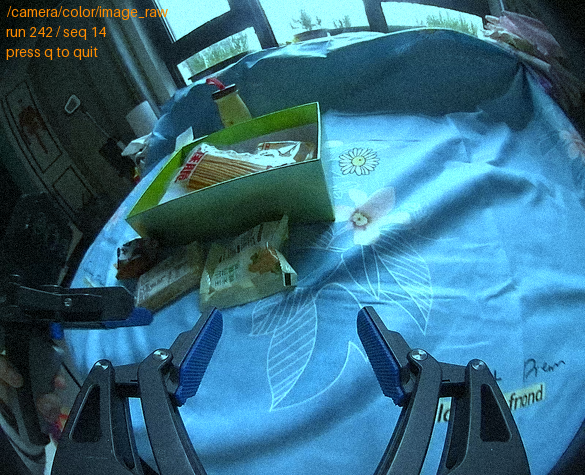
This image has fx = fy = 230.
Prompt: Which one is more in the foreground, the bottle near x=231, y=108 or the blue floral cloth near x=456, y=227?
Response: The blue floral cloth

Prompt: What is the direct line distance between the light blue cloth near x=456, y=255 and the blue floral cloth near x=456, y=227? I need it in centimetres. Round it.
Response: 3 centimeters

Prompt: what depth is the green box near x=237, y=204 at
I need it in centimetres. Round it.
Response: 22 centimeters

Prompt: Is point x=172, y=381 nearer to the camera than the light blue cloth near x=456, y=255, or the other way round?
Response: Point x=172, y=381

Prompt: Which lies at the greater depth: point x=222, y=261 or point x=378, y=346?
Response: Point x=222, y=261

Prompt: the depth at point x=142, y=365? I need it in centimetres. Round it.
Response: 6 centimeters

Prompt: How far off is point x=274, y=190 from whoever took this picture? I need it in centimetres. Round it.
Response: 20 centimeters

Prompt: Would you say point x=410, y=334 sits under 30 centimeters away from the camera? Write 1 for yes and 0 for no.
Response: 1

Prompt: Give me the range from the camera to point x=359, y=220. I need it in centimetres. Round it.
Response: 21 centimeters

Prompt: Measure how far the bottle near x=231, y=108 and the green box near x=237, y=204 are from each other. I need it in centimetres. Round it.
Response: 35 centimeters

